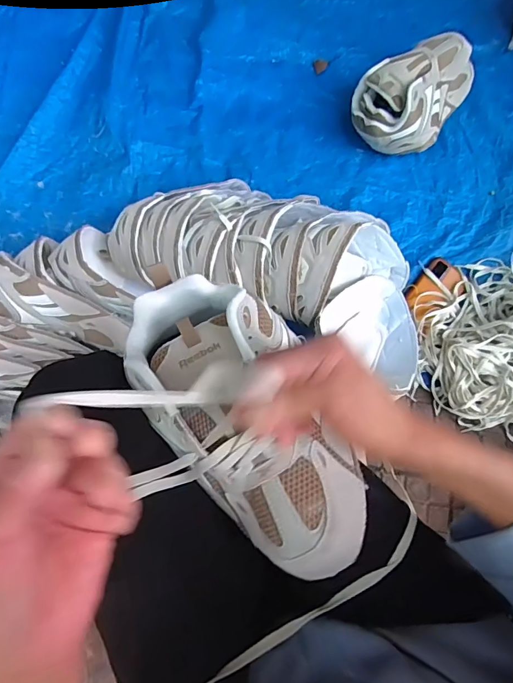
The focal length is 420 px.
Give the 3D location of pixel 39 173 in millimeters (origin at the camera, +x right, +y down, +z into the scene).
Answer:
(-396, -306, 781)

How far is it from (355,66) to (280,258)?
0.508m

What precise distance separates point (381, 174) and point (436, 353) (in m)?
0.356

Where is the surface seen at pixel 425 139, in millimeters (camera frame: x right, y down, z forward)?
(299, -357, 756)

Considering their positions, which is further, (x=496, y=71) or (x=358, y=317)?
(x=496, y=71)

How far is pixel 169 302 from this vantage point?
0.352 metres

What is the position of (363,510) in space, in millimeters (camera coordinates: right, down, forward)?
(78, 122, 304)

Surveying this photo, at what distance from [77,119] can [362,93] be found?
52.7cm

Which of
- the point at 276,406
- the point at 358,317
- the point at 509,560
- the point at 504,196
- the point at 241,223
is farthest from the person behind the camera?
the point at 504,196

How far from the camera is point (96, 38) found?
83.0 centimetres

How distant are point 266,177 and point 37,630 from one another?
2.484 ft

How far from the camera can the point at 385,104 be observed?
2.428ft

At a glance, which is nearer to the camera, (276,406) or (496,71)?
(276,406)

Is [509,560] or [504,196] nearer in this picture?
[509,560]

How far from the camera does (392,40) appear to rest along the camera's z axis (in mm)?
845

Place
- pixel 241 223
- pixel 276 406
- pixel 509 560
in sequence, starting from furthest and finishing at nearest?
1. pixel 241 223
2. pixel 509 560
3. pixel 276 406

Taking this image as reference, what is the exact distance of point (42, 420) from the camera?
182mm

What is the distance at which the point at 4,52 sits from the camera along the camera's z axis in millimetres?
826

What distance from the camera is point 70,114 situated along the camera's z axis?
2.651 feet

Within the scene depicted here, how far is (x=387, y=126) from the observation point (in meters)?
0.727

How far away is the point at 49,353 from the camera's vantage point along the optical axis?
24.12 inches

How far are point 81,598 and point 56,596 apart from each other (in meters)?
0.012

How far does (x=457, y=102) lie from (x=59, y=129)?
75.1 centimetres
